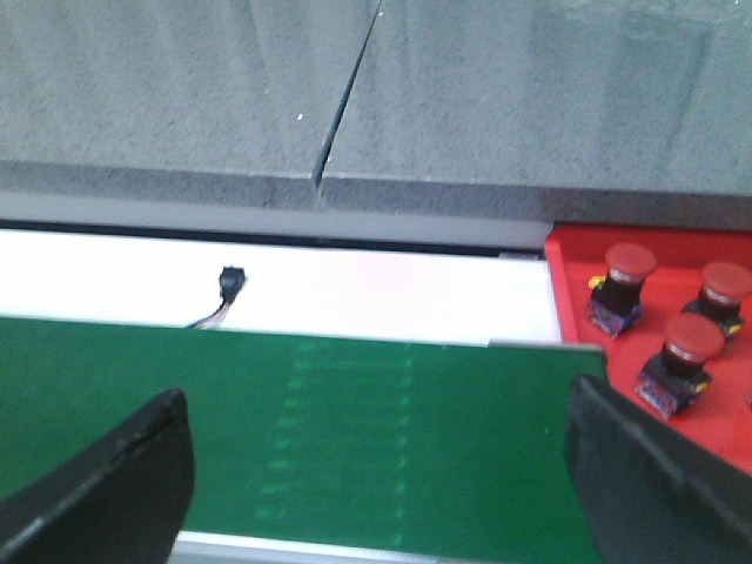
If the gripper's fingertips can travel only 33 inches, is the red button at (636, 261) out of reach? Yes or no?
No

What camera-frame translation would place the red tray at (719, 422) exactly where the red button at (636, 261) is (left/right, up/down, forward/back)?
Left 2.0 inches, up 4.6 inches, forward 0.8 inches

